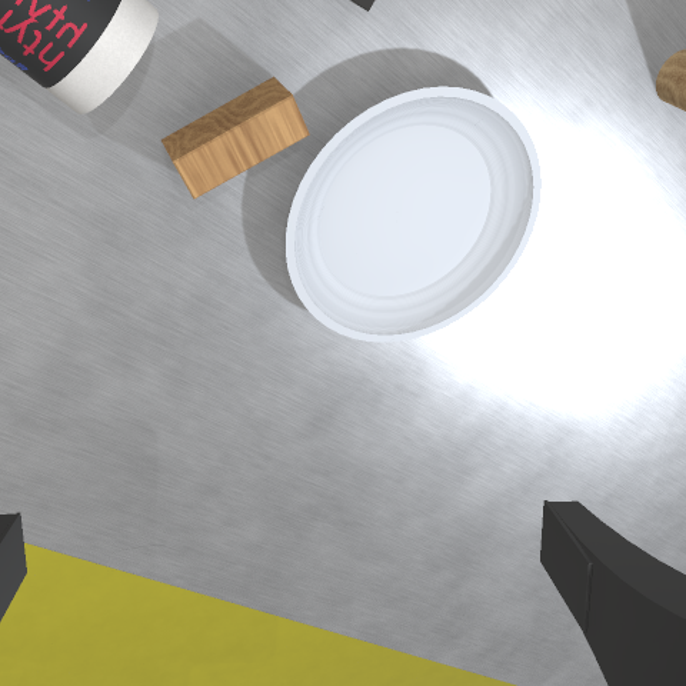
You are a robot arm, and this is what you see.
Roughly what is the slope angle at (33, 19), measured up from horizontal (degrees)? around 10°
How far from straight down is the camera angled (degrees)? around 40°
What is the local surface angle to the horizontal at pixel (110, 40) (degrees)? around 17°
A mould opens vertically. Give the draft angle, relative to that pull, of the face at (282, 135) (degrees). around 90°
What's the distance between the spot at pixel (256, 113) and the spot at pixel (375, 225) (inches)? around 4 inches
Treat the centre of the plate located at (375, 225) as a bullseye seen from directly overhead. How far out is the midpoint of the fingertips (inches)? around 6 inches
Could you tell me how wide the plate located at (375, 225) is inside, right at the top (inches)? around 5 inches
